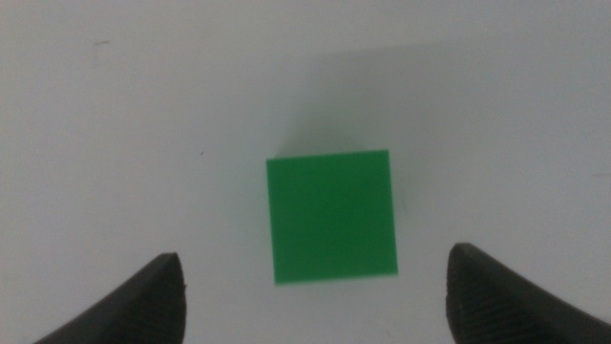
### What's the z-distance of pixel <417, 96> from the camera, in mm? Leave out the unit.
223

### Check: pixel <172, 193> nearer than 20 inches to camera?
yes

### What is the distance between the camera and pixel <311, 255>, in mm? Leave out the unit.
170

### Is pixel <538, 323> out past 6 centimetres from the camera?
yes

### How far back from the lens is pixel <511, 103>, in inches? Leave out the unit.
8.8

